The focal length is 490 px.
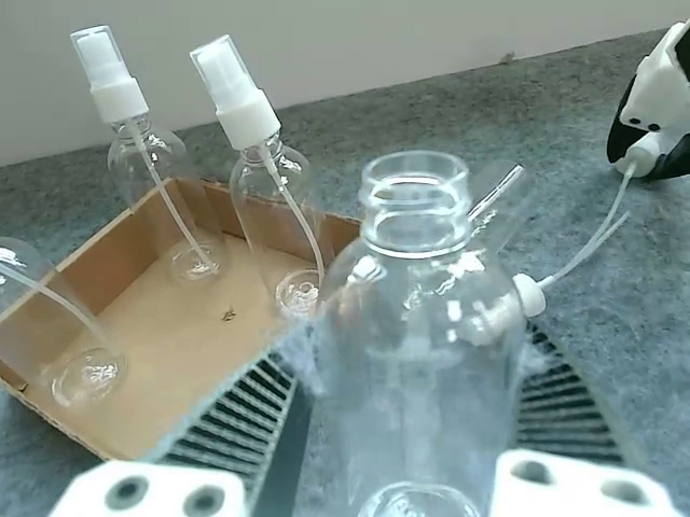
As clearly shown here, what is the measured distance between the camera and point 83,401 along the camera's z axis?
9.90 inches

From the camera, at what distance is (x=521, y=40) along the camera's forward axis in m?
0.45

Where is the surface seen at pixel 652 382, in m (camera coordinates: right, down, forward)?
(0.141, 0.057, 0.223)

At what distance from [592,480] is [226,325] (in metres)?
0.23

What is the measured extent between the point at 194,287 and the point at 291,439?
0.21 meters

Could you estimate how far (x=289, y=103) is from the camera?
44.9cm

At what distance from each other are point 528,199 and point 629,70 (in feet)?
0.64

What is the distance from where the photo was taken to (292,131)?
1.375 ft

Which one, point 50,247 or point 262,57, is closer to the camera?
point 50,247

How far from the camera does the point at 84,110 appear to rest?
1.383 feet

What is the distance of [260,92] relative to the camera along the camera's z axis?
0.20 metres

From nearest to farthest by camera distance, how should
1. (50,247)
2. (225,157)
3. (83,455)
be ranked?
1. (83,455)
2. (50,247)
3. (225,157)

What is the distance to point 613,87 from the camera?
0.40 m

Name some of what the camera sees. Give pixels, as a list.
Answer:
- clear uncapped bottle [415, 270]

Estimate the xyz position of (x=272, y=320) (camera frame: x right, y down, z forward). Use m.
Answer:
(-0.041, 0.036, 0.275)

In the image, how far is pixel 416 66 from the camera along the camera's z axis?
1.460ft

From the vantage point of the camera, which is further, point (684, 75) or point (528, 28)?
point (528, 28)

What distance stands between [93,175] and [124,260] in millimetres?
150
